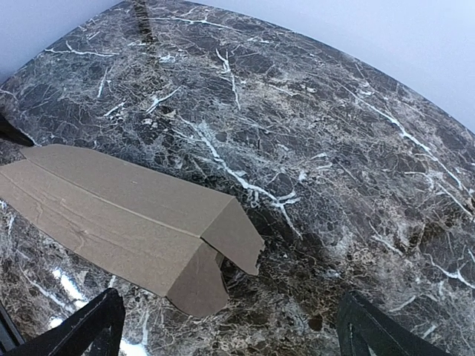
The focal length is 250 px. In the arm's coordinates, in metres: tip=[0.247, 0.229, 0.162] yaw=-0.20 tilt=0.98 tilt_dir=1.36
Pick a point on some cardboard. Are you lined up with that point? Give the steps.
Cardboard: pixel (160, 230)
Going straight down, the gripper lands at: (229, 311)
Offset right in the image ≈ -0.039 m
Offset up in the image ≈ 0.043 m
Image right, in the arm's axes = (cos(yaw), sin(yaw)) = (cos(-0.20), sin(-0.20)) = (0.980, -0.199)
Image up, in the arm's axes = (-sin(yaw), cos(yaw)) = (0.199, 0.980)
Move = offset right × image right + offset up × image up = -0.039 × (0.980, -0.199) + 0.043 × (0.199, 0.980) = (-0.030, 0.050) m
Goal = tip + move = (0.247, 0.229) + (-0.030, 0.050) = (0.217, 0.279) m
Length of the move = √((-0.030)² + 0.050²) = 0.058 m
Lined up (within 0.02 m)? 0.058 ≥ 0.02, so no
